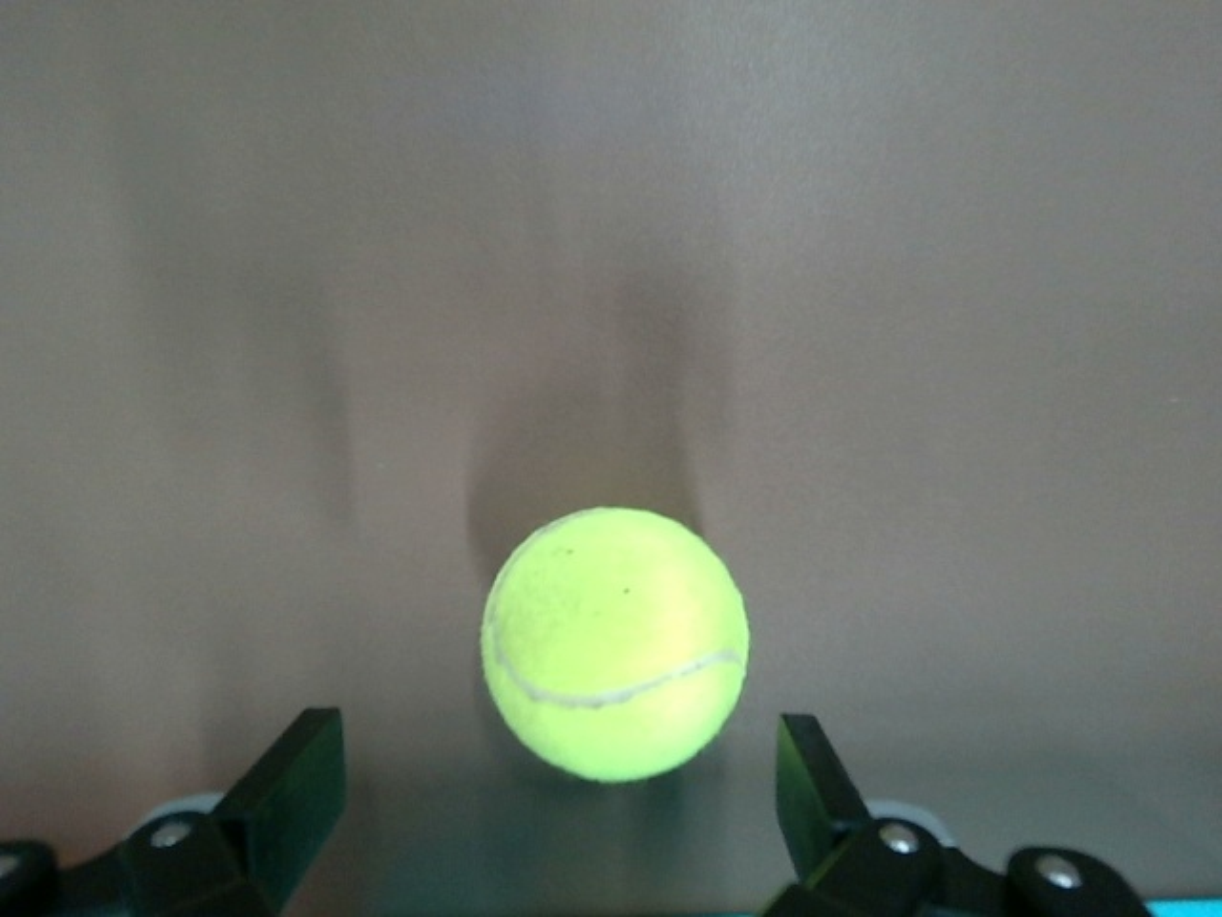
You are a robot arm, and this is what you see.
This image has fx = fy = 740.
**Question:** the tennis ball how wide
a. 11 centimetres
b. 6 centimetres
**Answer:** b.

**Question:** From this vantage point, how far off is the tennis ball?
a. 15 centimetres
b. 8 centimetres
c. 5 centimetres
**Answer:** a.

